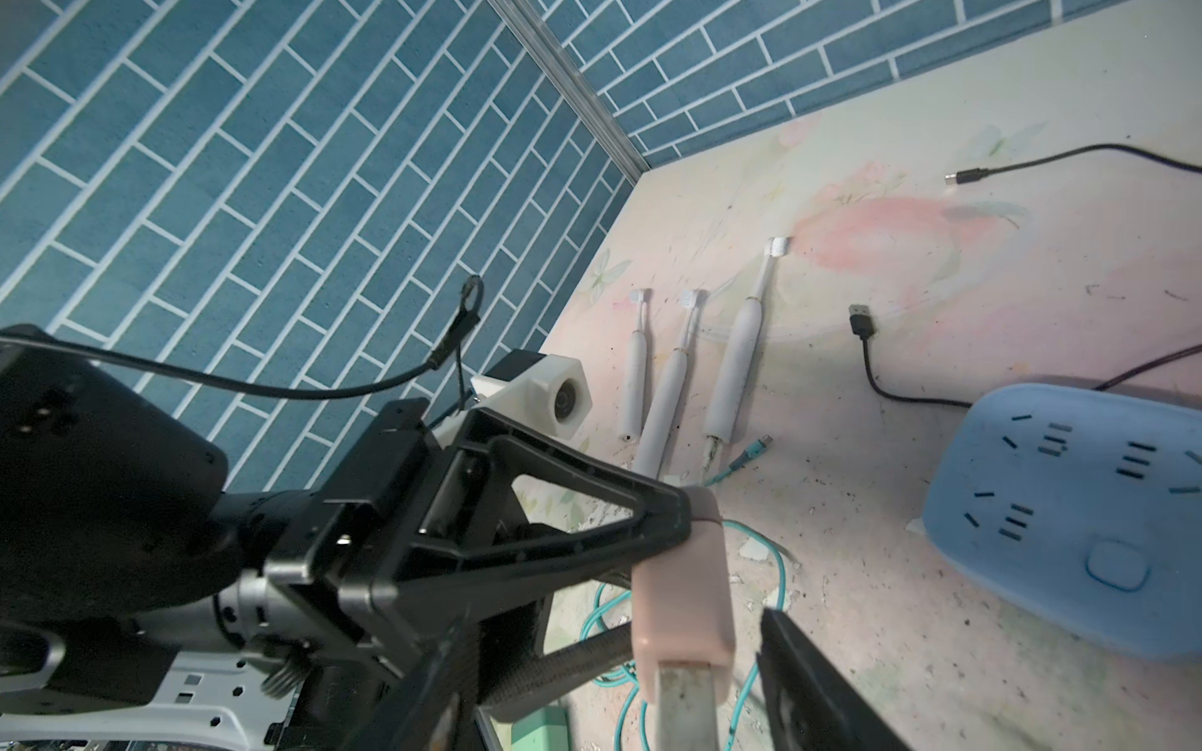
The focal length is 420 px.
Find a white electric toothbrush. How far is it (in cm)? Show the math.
Location: (745, 332)
Opposite edges: (705, 471), (773, 238)
Apparent size = sqrt((773 - 705)^2 + (471 - 238)^2) = 243 px
Physical size ≈ 23.7 cm
Distance from the camera = focal length * physical size / apparent size = 420 * 23.7 / 243 = 41.0 cm
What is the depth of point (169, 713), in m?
0.30
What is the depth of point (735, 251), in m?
0.48
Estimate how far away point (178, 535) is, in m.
0.14
